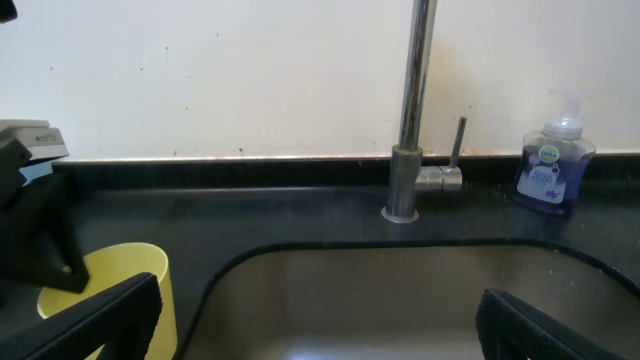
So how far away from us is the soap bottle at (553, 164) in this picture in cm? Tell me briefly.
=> Maybe 43.6 centimeters.
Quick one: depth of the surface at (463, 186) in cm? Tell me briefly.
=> Close to 52.0 centimeters.
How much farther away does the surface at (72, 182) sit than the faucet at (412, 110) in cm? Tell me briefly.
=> by 12.2 centimeters
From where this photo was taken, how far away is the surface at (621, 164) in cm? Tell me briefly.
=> Depth: 52.6 centimeters.
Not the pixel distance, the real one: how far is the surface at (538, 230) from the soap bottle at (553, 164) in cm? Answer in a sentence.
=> My estimate is 9.5 centimeters.
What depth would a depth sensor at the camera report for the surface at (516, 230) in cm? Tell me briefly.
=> Around 41.3 centimeters.
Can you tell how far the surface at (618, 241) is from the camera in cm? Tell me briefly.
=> 39.5 centimeters, roughly.
